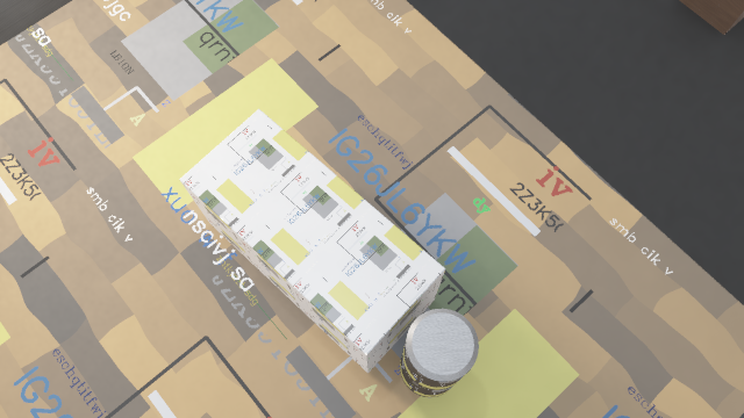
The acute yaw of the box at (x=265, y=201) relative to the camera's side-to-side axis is 43 deg.
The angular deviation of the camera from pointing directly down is 21 deg.
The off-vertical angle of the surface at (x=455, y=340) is 90 deg.
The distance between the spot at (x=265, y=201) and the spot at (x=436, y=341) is 7 inches.
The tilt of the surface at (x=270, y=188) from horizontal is 0 deg.
